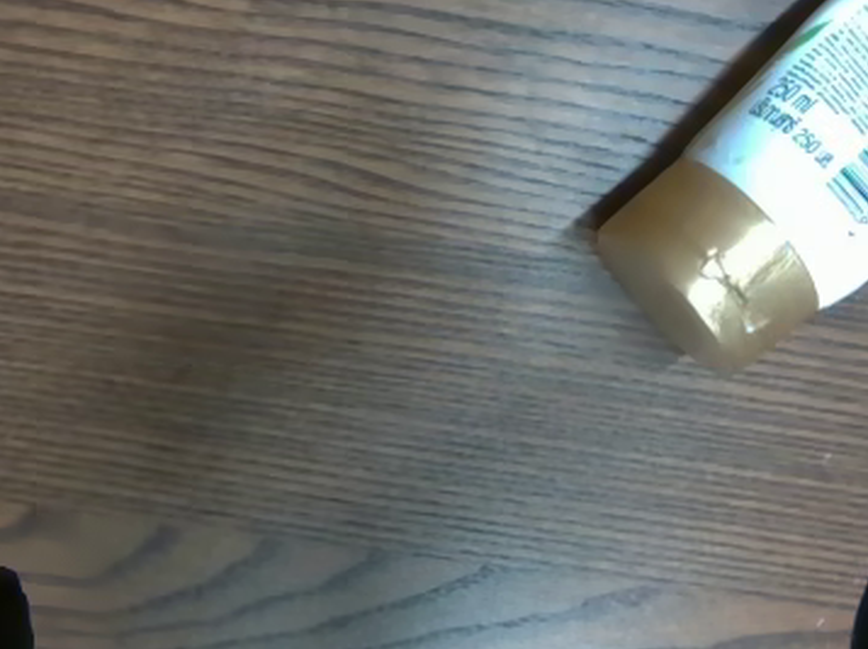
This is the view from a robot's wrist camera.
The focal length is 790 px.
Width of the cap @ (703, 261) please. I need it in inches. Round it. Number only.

2

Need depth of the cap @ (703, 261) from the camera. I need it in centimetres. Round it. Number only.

17

